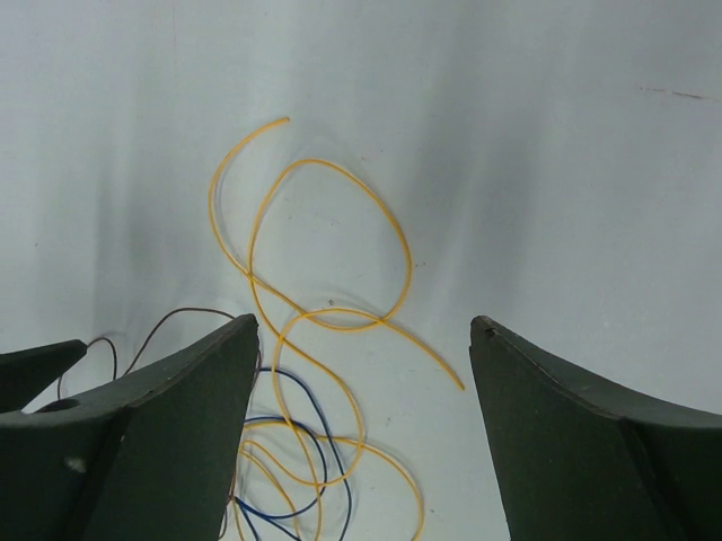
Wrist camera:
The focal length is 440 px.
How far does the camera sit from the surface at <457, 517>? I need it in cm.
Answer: 26.8 centimetres
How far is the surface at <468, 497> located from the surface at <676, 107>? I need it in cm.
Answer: 23.2 centimetres
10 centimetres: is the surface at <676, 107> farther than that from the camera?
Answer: yes
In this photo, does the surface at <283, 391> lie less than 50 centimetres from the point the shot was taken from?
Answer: yes
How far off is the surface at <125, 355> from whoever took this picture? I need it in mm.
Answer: 339 millimetres
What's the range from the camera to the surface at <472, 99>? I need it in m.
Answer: 0.219 metres
